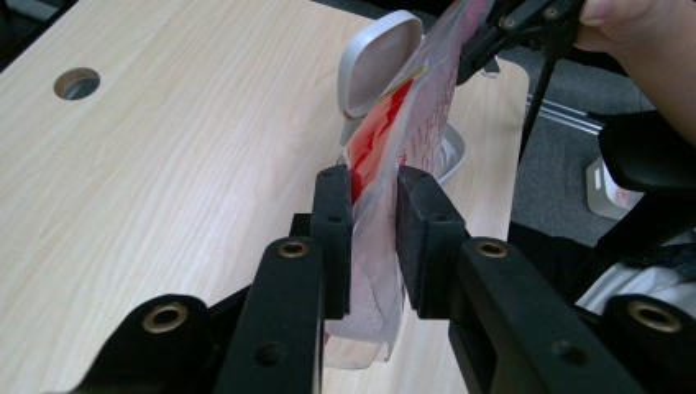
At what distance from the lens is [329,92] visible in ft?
1.431

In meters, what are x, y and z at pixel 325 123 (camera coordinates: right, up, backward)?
(-0.024, 0.085, -0.415)

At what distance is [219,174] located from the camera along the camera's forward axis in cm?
37.5

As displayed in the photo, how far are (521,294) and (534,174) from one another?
1224 mm

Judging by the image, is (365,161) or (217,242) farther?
(217,242)

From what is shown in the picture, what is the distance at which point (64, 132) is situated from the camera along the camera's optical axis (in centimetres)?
38.2

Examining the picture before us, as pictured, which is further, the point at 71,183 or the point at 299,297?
the point at 71,183

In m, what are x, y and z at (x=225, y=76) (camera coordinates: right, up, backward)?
(-0.147, 0.147, -0.434)

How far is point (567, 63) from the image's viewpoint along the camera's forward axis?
1375mm

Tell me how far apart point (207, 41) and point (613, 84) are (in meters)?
1.514

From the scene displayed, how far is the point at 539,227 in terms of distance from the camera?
1053mm

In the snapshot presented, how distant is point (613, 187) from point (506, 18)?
43.08 inches

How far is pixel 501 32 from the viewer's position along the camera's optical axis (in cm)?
22.1

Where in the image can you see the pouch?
(411, 123)

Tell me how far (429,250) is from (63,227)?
1.267 feet

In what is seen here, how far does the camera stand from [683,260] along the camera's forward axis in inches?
15.09

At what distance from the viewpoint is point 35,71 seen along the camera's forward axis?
1.359ft
